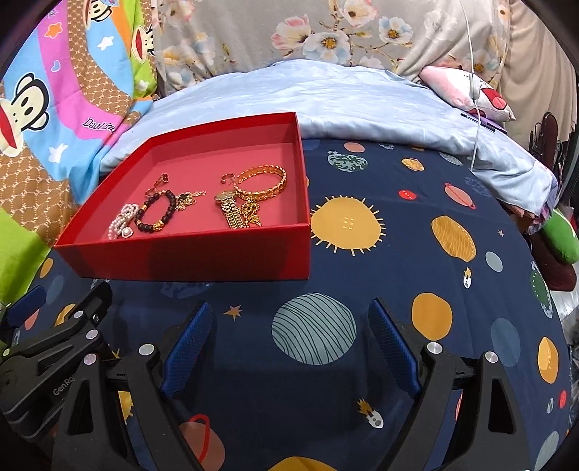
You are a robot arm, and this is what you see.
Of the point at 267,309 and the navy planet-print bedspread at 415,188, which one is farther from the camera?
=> The navy planet-print bedspread at 415,188.
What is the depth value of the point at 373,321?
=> 10.7 cm.
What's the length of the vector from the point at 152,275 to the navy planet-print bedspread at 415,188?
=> 27.6 cm.
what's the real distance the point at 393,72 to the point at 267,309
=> 118.2 cm.
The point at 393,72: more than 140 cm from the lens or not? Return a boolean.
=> False
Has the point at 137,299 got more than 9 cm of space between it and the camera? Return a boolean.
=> True
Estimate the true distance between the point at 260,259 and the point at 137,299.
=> 11.0 cm.
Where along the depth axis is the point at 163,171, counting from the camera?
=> 28.7 cm.
